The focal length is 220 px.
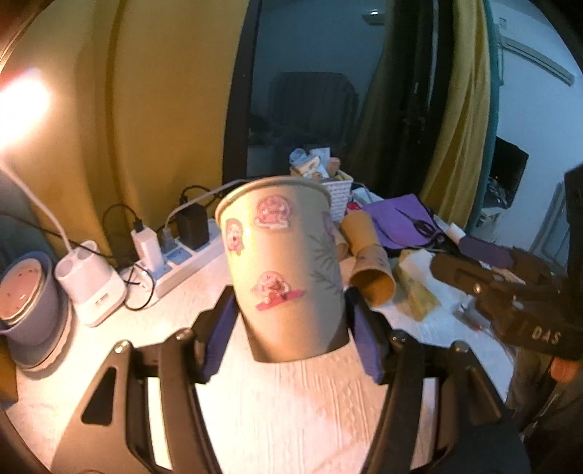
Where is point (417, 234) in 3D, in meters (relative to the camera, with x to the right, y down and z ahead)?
(0.276, -0.003, 0.429)

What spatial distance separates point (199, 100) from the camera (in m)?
0.252

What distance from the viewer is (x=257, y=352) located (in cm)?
9.5

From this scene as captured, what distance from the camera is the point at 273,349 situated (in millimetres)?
90

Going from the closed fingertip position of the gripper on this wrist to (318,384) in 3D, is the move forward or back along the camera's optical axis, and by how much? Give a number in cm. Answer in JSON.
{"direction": "forward", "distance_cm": 8.3}

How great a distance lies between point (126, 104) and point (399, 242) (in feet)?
1.686

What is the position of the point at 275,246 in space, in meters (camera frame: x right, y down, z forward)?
(-0.006, 0.005, 0.099)

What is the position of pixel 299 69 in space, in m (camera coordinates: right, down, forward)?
(0.025, -0.434, 0.463)

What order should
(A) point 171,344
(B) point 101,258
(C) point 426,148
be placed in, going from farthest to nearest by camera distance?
(C) point 426,148 > (B) point 101,258 > (A) point 171,344

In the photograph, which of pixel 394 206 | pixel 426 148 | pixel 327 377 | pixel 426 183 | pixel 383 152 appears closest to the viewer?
pixel 327 377

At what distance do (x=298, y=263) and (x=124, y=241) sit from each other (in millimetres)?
324

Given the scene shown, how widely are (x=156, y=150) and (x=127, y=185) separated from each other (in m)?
0.066

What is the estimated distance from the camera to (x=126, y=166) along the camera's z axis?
0.775 feet

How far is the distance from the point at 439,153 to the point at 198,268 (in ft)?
3.237

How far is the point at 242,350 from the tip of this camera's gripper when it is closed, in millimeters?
163

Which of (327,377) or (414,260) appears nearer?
(327,377)

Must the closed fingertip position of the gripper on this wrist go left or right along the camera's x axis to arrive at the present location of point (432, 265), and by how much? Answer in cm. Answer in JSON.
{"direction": "right", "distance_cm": 9.3}

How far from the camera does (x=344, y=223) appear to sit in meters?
0.407

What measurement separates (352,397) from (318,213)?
222 mm

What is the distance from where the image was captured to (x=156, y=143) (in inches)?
9.87

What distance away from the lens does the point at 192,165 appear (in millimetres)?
316

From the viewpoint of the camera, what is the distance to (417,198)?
515mm

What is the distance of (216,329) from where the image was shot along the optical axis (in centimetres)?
8.2

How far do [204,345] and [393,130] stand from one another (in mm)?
1087

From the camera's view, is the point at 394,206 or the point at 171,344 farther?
the point at 394,206

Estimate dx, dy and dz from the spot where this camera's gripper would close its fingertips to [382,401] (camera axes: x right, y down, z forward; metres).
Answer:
(0.109, 0.159, 0.061)

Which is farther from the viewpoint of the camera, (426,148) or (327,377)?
(426,148)
